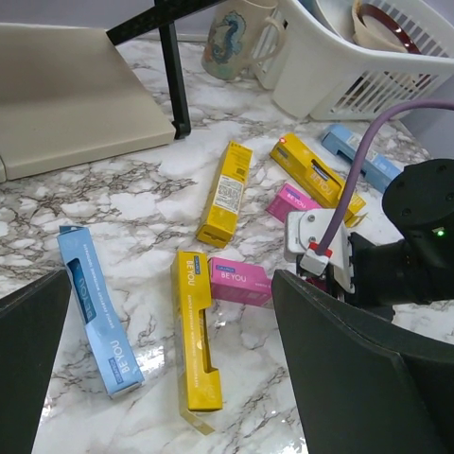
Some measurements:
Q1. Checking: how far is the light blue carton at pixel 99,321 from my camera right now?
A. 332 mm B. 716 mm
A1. A.

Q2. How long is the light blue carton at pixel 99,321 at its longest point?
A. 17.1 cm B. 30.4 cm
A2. A.

